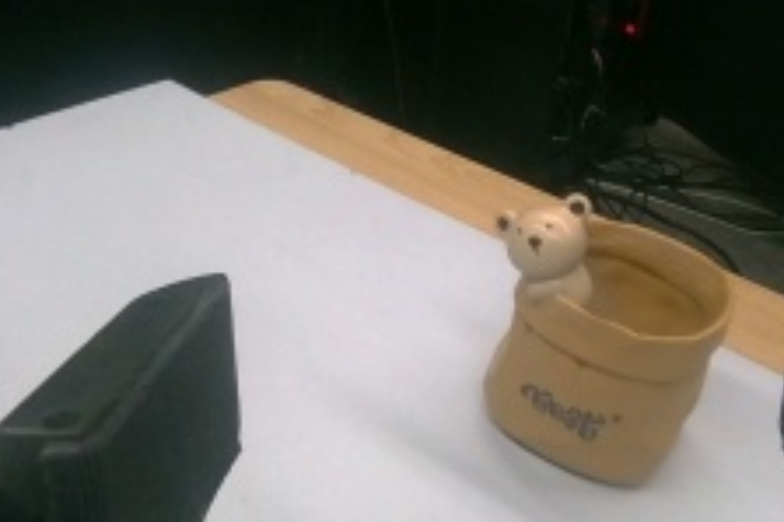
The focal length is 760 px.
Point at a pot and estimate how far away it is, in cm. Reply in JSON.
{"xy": [603, 359], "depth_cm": 26.0}
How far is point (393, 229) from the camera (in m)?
0.439
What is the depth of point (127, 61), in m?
1.131
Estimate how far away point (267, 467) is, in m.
0.292
